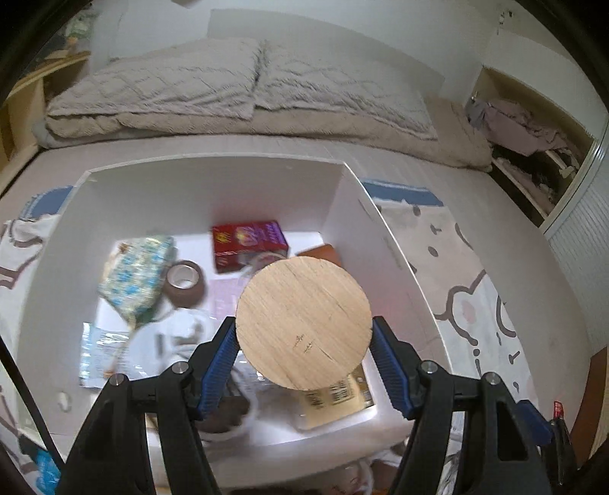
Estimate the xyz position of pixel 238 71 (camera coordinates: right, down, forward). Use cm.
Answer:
(-18.0, -53.7, 48.2)

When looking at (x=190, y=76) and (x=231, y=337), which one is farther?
(x=190, y=76)

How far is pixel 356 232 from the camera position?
0.239 meters

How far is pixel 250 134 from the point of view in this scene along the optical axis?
540mm

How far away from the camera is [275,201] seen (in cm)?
27.2

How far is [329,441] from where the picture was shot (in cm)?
16.1

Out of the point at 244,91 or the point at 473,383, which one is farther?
the point at 244,91

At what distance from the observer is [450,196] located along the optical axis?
56.1 cm

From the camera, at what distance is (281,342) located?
9.9cm

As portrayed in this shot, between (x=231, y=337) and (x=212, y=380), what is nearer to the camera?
(x=212, y=380)

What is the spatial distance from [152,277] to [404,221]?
38.3 cm

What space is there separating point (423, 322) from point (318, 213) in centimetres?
19.8

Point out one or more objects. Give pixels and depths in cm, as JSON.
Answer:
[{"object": "white box", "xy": [213, 179], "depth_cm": 22.7}, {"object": "brown tape roll", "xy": [185, 283], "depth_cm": 21.2}, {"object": "red carton", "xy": [249, 243], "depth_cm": 25.8}, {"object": "floral pouch", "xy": [135, 274], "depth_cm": 21.2}, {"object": "round wooden disc", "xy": [303, 323], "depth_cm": 10.3}]

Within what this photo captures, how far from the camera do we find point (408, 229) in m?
0.375

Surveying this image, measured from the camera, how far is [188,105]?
1.488ft

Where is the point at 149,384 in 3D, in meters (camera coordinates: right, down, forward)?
(-0.056, 0.046, 0.063)

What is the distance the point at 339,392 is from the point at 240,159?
0.240 metres

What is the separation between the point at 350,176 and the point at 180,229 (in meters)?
0.214
